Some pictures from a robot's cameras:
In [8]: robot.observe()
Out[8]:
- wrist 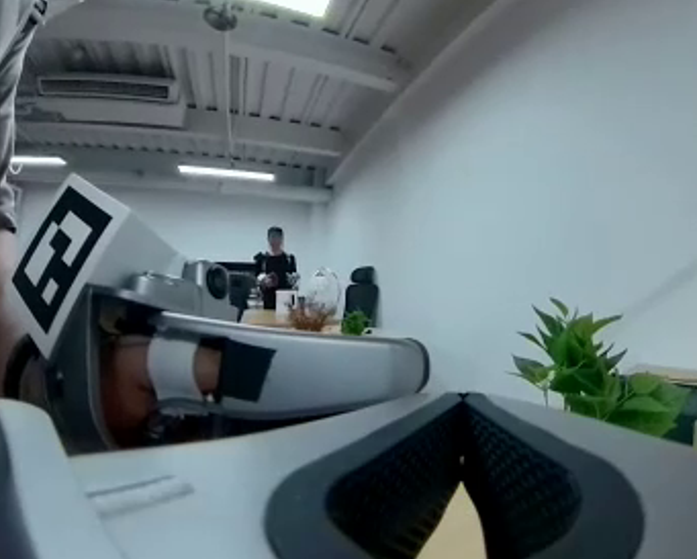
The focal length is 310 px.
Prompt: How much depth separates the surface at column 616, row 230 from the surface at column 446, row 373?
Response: around 1.117 m

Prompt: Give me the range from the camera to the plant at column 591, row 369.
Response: around 0.274 m

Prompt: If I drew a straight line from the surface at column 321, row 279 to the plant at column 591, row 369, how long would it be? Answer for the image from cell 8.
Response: around 1.533 m

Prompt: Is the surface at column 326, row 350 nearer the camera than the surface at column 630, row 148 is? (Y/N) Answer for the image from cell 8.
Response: Y

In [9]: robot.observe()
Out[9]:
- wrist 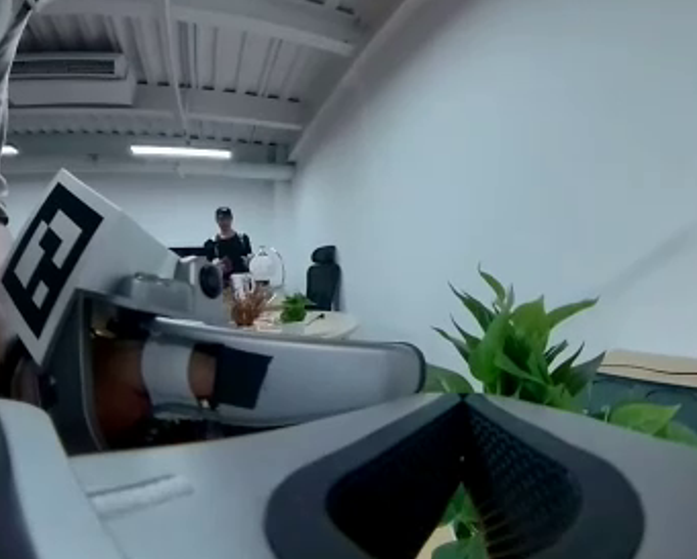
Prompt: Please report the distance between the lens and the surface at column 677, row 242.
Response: around 0.467 m

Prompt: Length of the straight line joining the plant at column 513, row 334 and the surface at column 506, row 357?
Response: around 0.017 m

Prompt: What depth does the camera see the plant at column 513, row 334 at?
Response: around 0.188 m

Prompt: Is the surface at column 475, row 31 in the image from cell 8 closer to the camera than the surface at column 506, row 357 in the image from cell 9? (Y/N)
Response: N

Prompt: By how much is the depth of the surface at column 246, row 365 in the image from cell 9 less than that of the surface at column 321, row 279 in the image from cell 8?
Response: 1.628 m

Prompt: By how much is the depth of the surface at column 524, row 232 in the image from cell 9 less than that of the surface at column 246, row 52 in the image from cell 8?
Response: 1.019 m

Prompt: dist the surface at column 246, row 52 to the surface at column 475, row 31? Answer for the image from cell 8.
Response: around 1.580 m

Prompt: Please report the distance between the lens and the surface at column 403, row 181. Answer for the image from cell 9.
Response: around 1.702 m

